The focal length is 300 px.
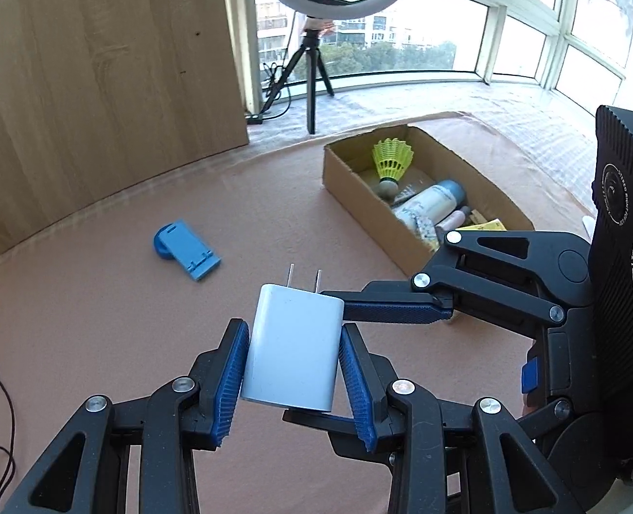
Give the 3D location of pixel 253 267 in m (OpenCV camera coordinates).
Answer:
(-0.070, 0.012, 0.328)

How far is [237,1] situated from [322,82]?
0.306 metres

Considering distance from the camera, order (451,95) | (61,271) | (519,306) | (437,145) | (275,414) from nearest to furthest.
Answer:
(519,306) → (275,414) → (61,271) → (437,145) → (451,95)

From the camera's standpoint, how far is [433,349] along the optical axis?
28.0cm

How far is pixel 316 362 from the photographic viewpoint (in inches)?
4.22

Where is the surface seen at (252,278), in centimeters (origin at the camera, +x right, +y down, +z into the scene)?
(-7.0, 2.3, 32.0)

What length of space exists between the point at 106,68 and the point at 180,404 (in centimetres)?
44.9

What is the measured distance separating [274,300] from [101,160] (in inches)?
16.76

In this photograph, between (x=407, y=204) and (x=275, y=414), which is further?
(x=407, y=204)

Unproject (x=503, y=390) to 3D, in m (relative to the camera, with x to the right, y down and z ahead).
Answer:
(0.200, 0.141, 0.250)

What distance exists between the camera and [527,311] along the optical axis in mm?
92

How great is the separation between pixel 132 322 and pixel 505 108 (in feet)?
3.430

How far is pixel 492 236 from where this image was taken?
0.122 metres

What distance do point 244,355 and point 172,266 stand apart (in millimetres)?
260

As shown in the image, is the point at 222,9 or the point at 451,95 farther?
the point at 451,95

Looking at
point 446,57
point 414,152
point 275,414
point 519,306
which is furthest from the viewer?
point 446,57

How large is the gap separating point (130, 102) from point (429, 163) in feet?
1.508

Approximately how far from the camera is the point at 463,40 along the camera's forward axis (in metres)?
0.729

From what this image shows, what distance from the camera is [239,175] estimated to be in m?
0.423

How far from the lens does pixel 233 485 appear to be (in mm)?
193

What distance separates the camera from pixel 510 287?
0.335ft

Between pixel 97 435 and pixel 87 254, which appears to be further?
pixel 87 254

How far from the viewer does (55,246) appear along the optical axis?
330 mm
